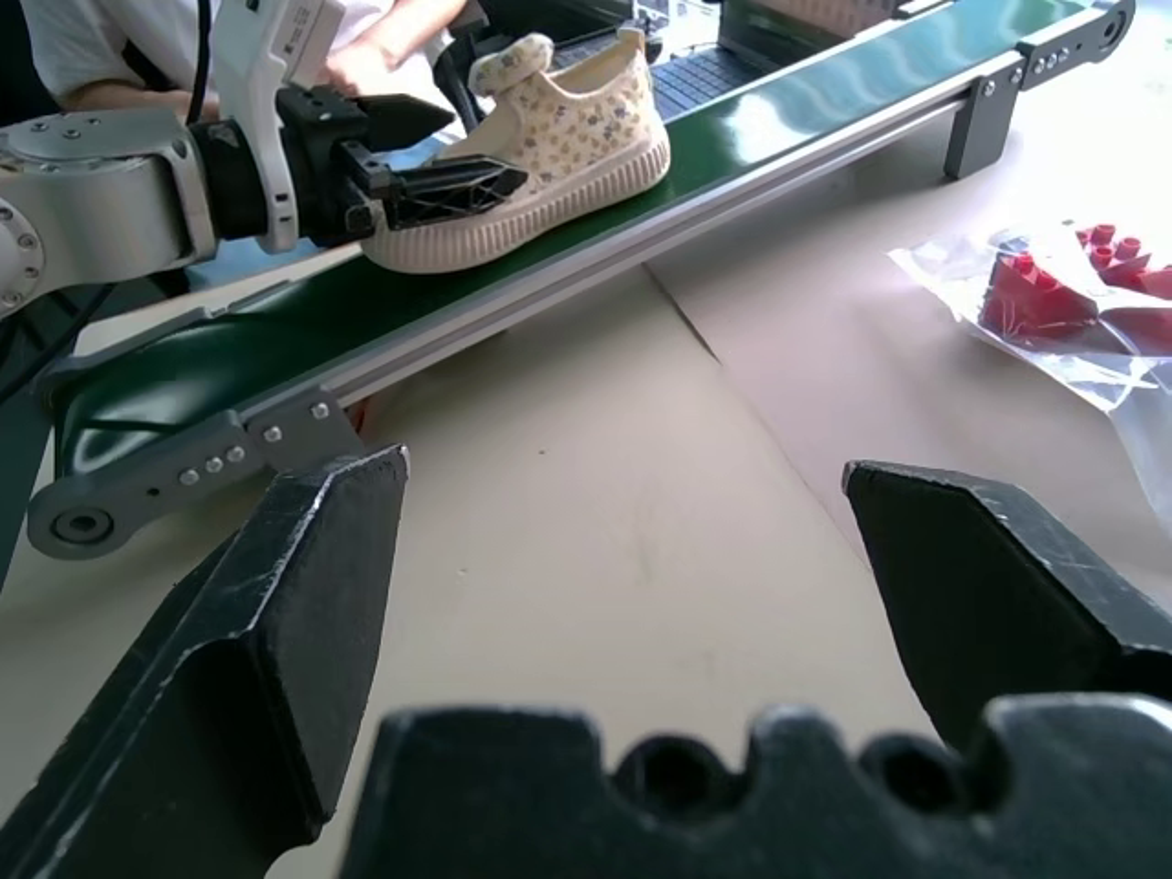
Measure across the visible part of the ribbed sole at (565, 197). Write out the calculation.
Real span ≈ 16.0 cm
Endpoints: (380, 265), (669, 159)
Span in pixels = √((669 - 380)² + (265 - 159)²) = 308 px
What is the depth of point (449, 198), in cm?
32.4
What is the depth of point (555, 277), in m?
0.354
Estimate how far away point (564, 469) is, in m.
0.340
